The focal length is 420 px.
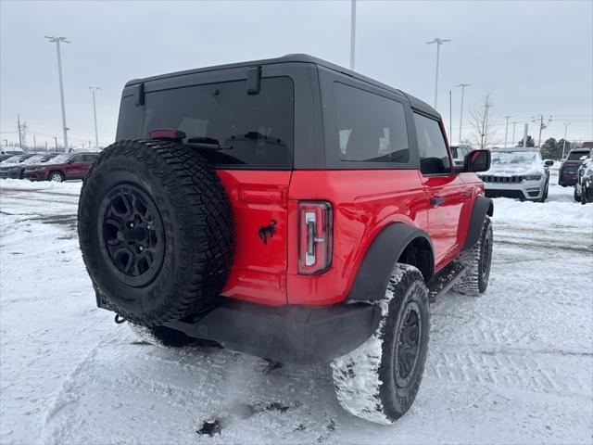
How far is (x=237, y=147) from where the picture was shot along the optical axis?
7.54 feet

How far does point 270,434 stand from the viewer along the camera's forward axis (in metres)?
2.34

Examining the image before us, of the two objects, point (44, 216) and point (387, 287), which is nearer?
point (387, 287)

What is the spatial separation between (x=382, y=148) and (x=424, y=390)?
5.31 feet

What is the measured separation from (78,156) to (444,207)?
22.1 meters

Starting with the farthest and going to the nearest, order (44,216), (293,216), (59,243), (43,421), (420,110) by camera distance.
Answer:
(44,216) → (59,243) → (420,110) → (43,421) → (293,216)

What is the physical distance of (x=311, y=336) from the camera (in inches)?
78.3

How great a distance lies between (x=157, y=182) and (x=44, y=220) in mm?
9109

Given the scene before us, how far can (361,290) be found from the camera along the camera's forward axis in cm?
217

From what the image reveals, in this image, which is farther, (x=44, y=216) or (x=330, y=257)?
(x=44, y=216)

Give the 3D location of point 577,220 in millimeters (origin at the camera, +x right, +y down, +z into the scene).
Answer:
(6432, -53, 9625)

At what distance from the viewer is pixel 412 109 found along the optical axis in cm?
330

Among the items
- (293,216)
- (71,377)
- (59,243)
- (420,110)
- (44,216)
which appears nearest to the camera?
(293,216)

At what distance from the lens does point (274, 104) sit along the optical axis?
2213 mm

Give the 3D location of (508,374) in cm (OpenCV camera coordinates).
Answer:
(150, 108, 299)

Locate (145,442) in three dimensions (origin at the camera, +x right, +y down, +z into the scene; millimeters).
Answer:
(-822, 1194, 2283)

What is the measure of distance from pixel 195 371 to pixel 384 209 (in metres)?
1.78

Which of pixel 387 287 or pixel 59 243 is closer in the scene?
pixel 387 287

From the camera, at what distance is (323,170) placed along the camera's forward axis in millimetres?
2053

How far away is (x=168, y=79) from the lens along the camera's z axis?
8.90 ft

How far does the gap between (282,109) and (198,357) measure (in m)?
2.04

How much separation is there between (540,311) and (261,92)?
143 inches

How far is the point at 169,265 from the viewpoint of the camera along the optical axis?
6.63ft
